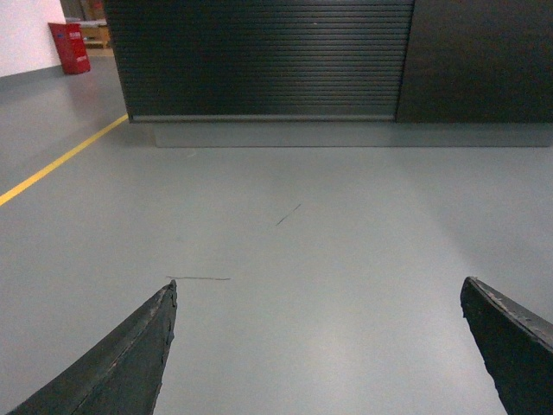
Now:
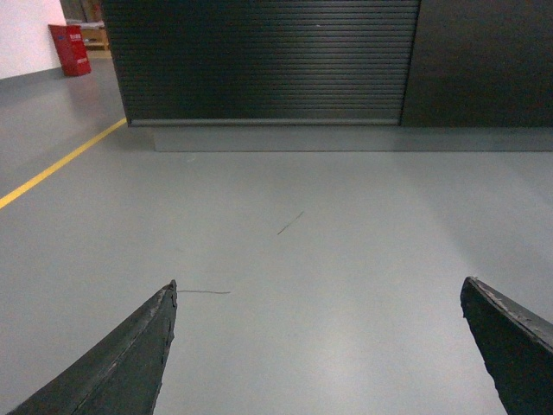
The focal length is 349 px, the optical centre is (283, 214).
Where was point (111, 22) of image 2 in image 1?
[113, 20]
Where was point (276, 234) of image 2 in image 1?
[274, 226]
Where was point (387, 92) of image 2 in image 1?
[383, 88]
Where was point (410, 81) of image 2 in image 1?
[405, 78]
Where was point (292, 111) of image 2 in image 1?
[290, 107]
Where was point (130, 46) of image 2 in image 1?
[132, 43]
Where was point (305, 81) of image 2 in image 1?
[303, 78]
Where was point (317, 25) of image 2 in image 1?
[314, 23]
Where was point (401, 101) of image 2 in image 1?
[396, 97]
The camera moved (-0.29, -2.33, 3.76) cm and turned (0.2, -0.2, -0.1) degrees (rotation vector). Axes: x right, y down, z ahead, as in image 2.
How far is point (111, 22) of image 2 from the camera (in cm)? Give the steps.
Same point in image 1: (113, 20)
Lens distortion: small
Corrected for the turn = (113, 20) rotated by (-0.2, 0.2, 0.1) degrees = (115, 22)
Shift in x = 115 - 111 = 4 px, too small to triangulate
Depth ≈ 146.9 cm
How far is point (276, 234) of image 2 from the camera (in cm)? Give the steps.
Same point in image 1: (274, 226)
Lens distortion: small
Corrected for the turn = (274, 226) rotated by (-0.2, 0.2, 0.1) degrees = (275, 227)
Shift in y = 227 - 234 = -7 px, too small to triangulate
Depth ≈ 116.2 cm
